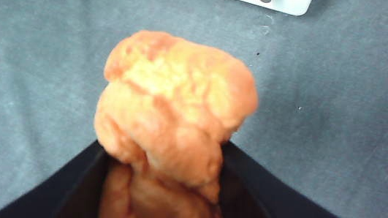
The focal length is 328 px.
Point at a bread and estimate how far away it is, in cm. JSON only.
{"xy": [176, 101], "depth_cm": 9.9}
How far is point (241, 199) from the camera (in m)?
0.09
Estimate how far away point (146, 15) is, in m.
0.36
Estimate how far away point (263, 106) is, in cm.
29.7
